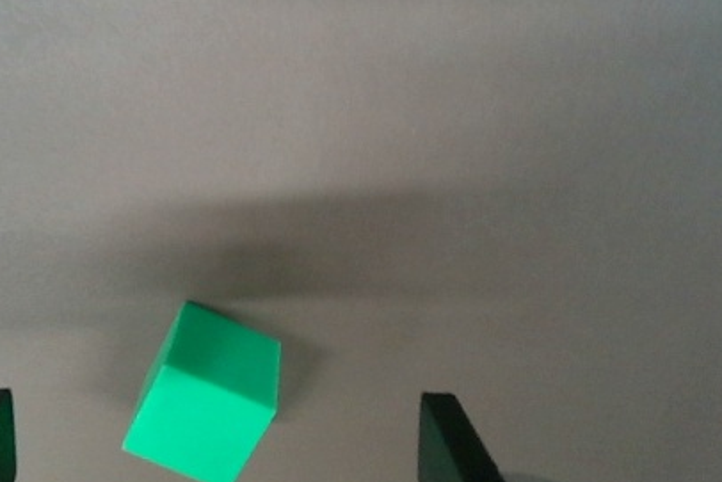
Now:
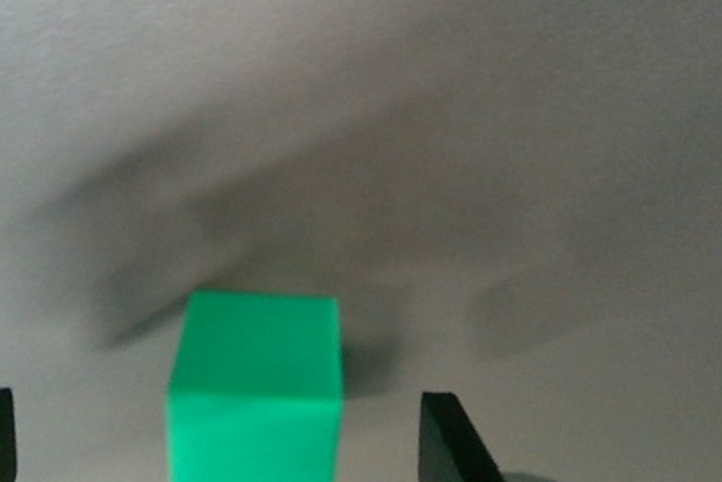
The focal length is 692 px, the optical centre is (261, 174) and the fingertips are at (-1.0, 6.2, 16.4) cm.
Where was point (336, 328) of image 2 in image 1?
[278, 359]
